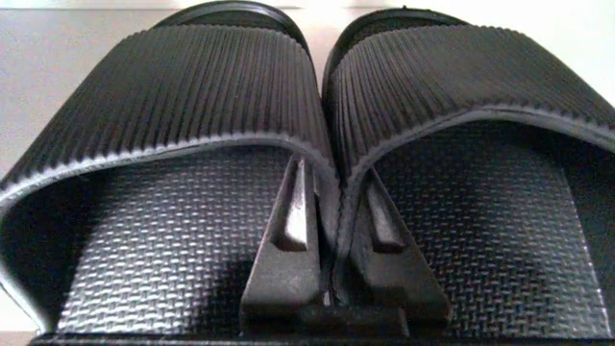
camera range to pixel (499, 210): 16.8 cm
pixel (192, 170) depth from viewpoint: 16.9 cm
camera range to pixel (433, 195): 16.9 cm
